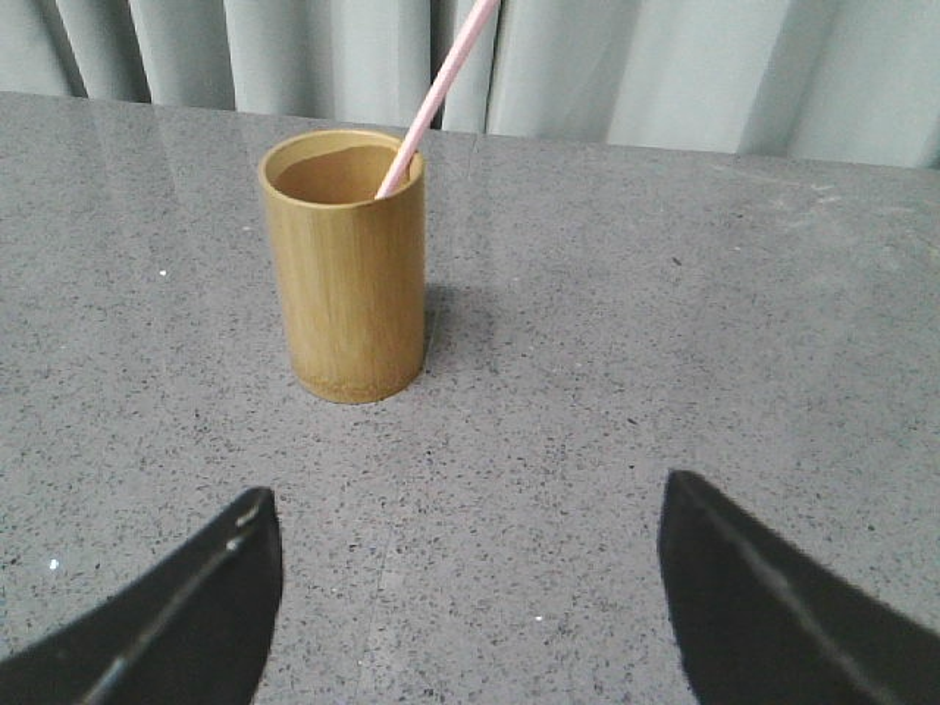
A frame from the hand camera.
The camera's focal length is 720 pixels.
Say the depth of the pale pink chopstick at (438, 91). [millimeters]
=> ~354 millimeters.
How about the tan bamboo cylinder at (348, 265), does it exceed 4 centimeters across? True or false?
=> True.
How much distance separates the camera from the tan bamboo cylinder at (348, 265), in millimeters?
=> ~343 millimeters.
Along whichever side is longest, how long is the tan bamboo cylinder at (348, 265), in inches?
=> ~5.8 inches.
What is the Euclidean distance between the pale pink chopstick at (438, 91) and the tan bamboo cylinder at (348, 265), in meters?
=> ~0.096 meters.
